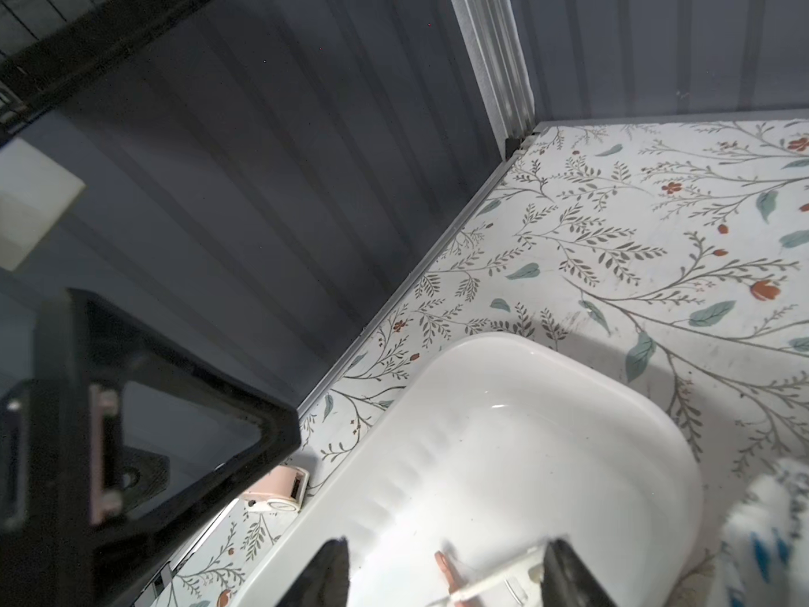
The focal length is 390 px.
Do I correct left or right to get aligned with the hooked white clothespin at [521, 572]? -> Right.
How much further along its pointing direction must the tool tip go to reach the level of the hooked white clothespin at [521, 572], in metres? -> Roughly 0.077 metres.
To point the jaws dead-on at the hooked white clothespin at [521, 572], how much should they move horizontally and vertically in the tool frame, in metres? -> 0.039 metres to the right, 0.114 metres down.
